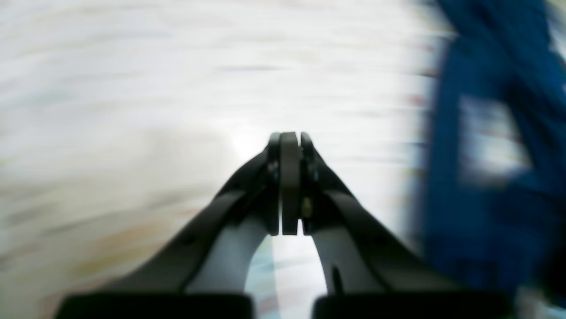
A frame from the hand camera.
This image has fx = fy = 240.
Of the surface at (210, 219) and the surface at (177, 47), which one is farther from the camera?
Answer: The surface at (177, 47).
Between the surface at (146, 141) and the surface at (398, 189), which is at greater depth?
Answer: The surface at (398, 189).
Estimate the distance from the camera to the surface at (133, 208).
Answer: 4.9 inches.
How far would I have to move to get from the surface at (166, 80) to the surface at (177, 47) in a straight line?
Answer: 1.0 inches.
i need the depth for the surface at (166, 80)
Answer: 5.6 inches.
